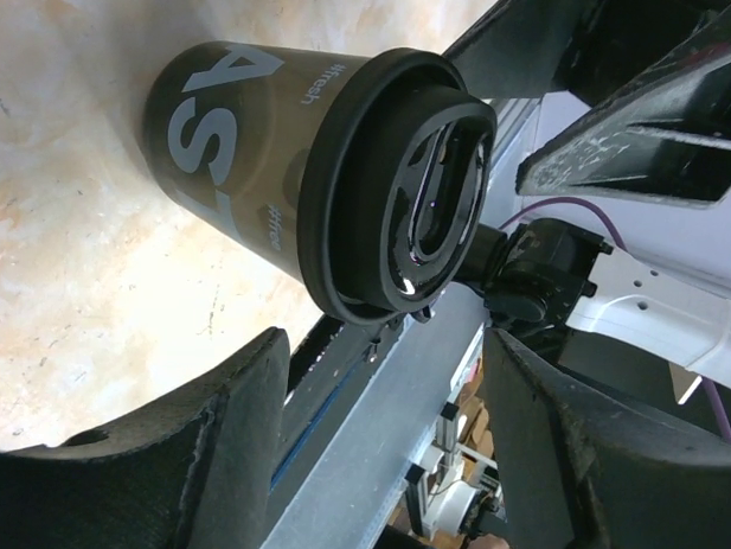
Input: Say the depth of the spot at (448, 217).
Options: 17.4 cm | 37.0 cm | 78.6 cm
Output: 17.4 cm
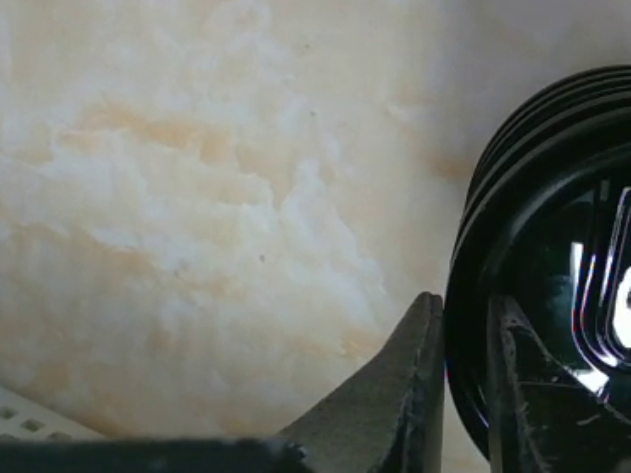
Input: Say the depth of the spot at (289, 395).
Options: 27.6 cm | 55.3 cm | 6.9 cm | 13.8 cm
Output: 27.6 cm
